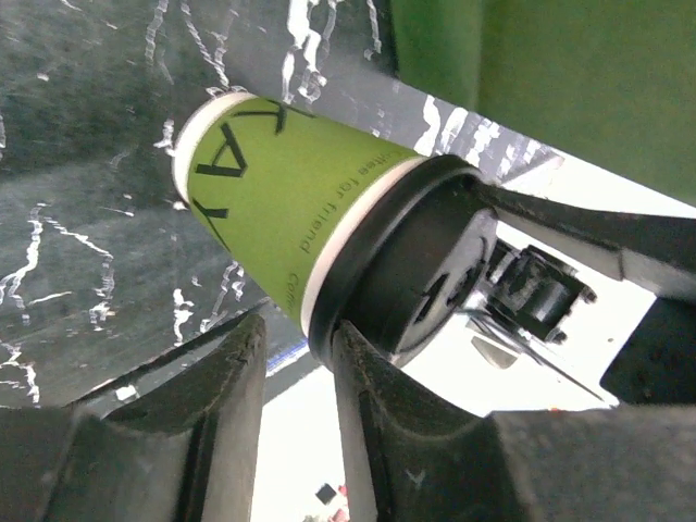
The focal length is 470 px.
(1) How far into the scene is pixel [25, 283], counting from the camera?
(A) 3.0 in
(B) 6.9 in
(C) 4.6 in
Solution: B
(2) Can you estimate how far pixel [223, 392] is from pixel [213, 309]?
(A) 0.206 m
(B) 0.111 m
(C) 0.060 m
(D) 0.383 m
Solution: A
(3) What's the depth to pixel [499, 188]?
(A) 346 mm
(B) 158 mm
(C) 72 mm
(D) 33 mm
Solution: B
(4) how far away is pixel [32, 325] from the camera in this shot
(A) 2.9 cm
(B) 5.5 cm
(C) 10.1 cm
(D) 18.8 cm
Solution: D
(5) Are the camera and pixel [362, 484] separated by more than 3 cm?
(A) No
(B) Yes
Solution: B
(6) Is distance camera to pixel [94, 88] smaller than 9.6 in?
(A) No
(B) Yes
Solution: B
